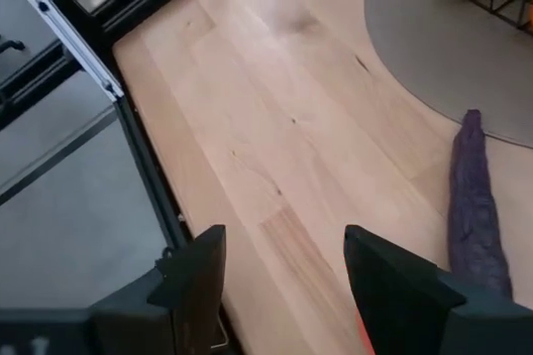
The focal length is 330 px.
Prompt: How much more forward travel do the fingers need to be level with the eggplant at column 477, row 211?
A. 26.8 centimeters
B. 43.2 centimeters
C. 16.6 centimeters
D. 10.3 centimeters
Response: D. 10.3 centimeters

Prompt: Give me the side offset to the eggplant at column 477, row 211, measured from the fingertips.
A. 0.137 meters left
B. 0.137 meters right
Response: B. 0.137 meters right

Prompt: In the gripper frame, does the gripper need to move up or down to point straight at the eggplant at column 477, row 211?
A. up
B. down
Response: B. down

